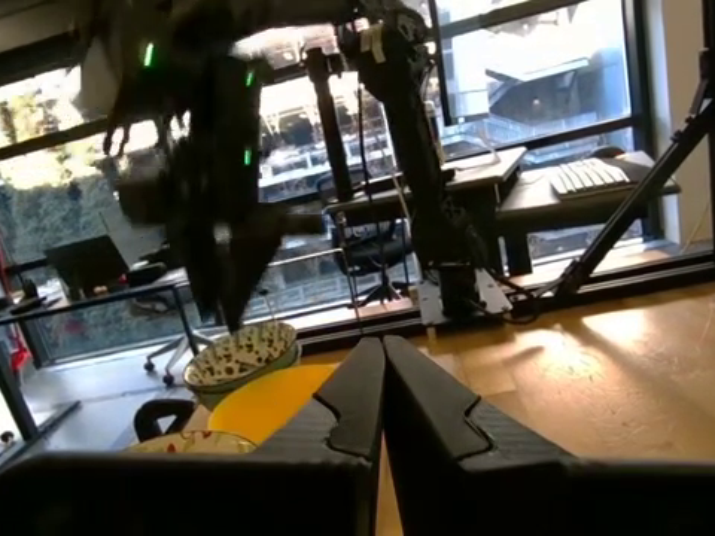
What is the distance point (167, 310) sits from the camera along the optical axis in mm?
3397

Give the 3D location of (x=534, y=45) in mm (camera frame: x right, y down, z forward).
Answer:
(1124, -1424, 3121)

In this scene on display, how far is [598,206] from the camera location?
107.6 centimetres

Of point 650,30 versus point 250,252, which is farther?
point 650,30

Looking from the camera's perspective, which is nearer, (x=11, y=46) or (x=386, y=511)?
(x=386, y=511)

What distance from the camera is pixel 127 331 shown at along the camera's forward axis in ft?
11.298

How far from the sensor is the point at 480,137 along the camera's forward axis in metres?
3.233

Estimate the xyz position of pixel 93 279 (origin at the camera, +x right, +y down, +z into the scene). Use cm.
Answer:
(-126.1, 5.3, 223.1)

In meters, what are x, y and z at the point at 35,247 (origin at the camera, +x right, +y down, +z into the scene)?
(-2.349, -0.146, 3.383)

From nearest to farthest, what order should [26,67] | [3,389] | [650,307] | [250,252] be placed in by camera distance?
[250,252], [650,307], [3,389], [26,67]

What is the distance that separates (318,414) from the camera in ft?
0.219

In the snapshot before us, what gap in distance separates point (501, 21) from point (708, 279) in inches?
114.40

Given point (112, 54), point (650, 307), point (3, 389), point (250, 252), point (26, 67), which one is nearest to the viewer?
point (112, 54)

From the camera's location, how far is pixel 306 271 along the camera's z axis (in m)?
3.288

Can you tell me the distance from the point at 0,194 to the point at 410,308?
3.703 meters

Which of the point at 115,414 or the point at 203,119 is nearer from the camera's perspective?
the point at 203,119

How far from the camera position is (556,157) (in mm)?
3255

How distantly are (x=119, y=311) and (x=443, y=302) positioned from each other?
3261mm

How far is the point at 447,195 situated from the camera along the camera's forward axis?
26.62 inches

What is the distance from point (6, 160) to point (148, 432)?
3.597m

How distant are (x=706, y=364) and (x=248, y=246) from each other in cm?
47.4

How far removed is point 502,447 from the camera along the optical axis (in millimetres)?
59

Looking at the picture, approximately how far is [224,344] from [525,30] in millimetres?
3269
